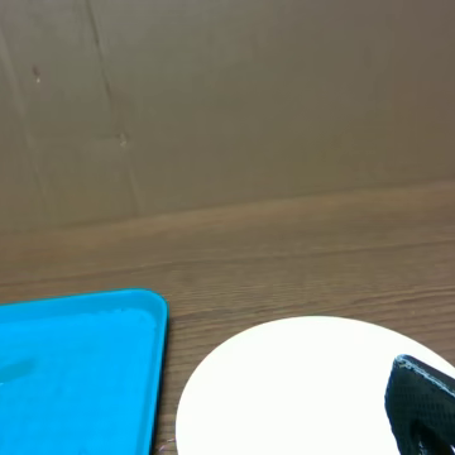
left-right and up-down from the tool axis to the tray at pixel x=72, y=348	Left: 0.111 m, down: 0.194 m.
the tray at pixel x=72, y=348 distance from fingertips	0.321 m.
